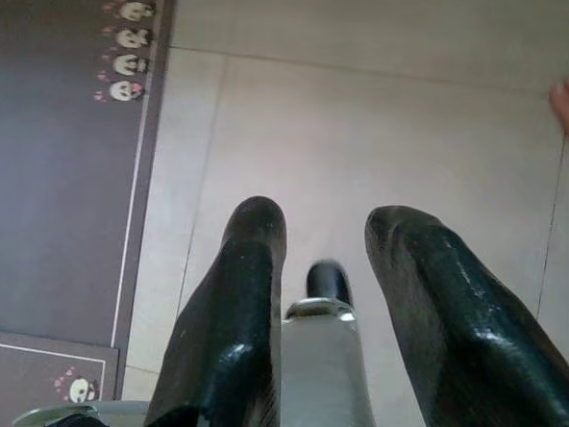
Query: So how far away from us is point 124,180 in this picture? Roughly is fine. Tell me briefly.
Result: Depth: 69 cm.
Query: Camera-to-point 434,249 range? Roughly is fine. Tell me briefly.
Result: Maybe 7 cm.
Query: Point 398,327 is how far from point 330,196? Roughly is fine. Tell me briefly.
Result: ~56 cm
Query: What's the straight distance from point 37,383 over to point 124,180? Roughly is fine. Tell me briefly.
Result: The distance is about 38 cm.
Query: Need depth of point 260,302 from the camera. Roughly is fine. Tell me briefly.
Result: It's about 6 cm away.
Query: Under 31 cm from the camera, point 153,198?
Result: No
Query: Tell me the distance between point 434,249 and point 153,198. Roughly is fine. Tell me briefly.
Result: Estimated: 67 cm.
